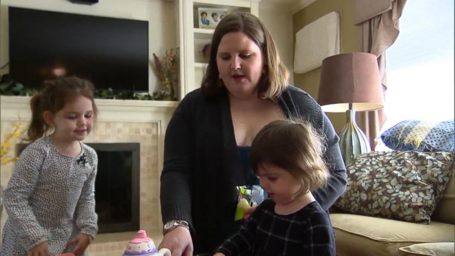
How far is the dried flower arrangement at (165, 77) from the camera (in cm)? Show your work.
Edges: (167, 50), (171, 100)
True size ≈ 38.4 cm
Size in the image = √((171 − 167)² + (100 − 50)²) = 50 px
Focal length ≈ 400 px
Depth = focal length × true size / size in the image = 400 × 38.4 / 50 = 307.2 cm
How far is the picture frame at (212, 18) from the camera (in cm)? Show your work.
Edges: (197, 13), (227, 13)
True size ≈ 23.6 cm
Size in the image = 227 − 197 = 30 px
Depth = focal length × true size / size in the image = 400 × 23.6 / 30 = 314.7 cm
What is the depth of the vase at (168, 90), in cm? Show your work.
Edges: (165, 77), (172, 100)
True size ≈ 18.0 cm
Size in the image = √((172 − 165)² + (100 − 77)²) = 24 px
Depth = focal length × true size / size in the image = 400 × 18.0 / 24 = 300.0 cm
